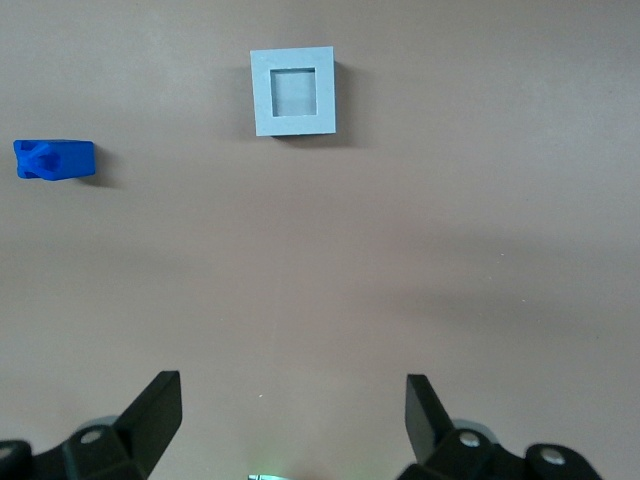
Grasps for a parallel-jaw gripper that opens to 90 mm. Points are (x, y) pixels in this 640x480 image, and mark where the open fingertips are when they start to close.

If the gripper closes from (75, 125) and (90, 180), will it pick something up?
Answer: No

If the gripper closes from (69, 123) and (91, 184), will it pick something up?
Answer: No

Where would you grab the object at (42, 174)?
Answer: [[36, 132], [54, 186]]

